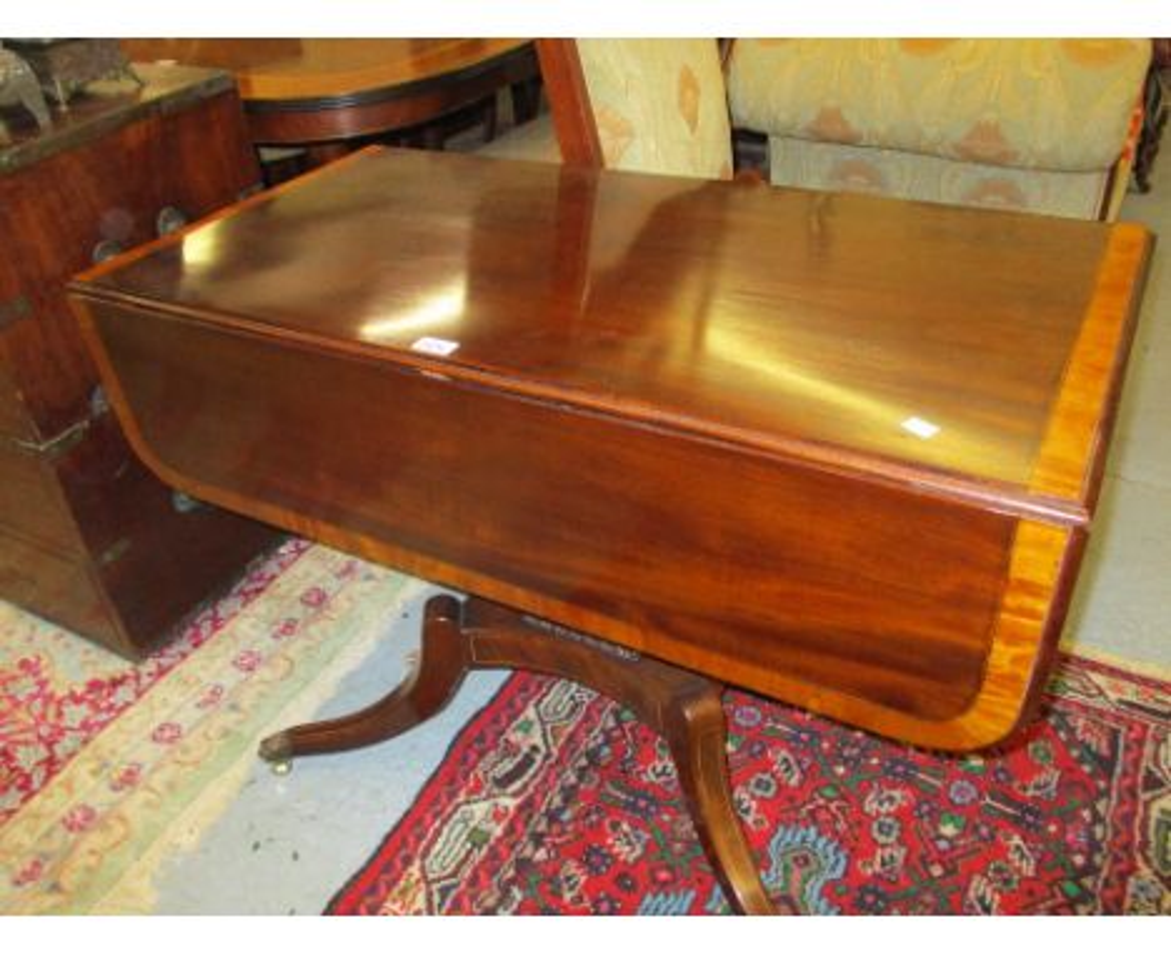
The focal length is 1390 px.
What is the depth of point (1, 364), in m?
1.459
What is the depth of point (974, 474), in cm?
95.4
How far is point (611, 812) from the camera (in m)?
1.509
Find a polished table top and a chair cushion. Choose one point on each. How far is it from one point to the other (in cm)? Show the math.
Polished table top: at (704, 309), depth ≈ 116.0 cm
Chair cushion: at (944, 96), depth ≈ 218.0 cm
Difference in the image plane ≈ 65.3 cm
Depth difference = 218.0 − 116.0 = 102.0 cm
Total distance = √(difference in the image plane² + depth difference²) = √(65.3² + 102.0²) = 121.1 cm
